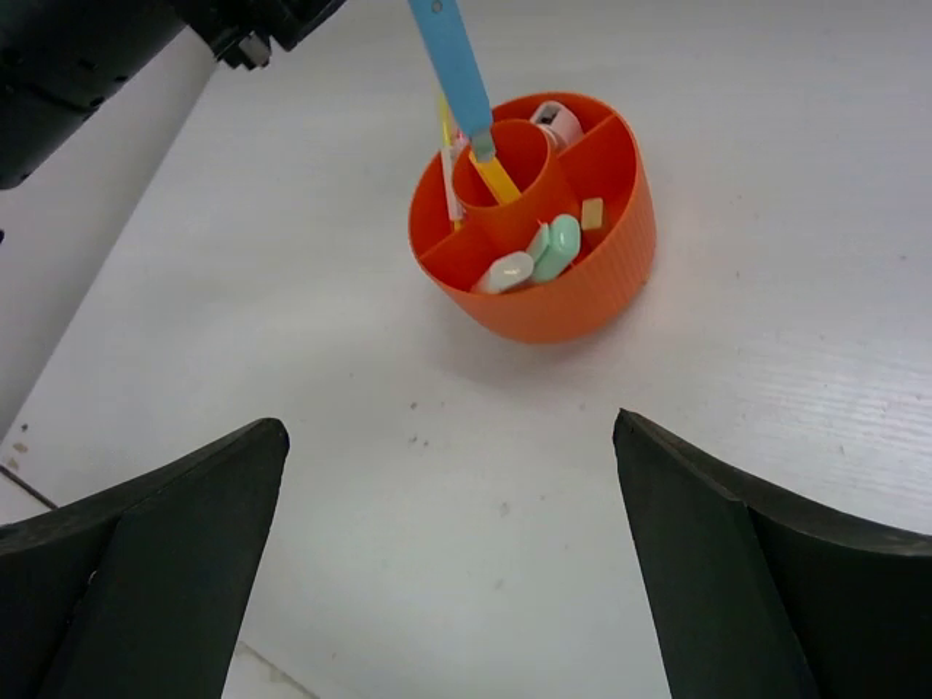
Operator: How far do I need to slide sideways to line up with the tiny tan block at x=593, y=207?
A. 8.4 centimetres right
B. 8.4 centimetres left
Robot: A
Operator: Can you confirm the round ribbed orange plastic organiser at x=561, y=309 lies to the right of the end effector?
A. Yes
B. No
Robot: A
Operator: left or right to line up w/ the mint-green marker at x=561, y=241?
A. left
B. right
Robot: B
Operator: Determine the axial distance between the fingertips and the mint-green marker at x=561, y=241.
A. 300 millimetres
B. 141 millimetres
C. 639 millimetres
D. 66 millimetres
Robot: B
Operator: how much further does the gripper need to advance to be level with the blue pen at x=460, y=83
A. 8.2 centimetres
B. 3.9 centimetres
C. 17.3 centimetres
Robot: C
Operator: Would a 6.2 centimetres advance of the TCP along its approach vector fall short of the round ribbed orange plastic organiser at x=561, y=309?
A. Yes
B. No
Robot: A
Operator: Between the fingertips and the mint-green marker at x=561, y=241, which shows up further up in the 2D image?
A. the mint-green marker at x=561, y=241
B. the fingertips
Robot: A
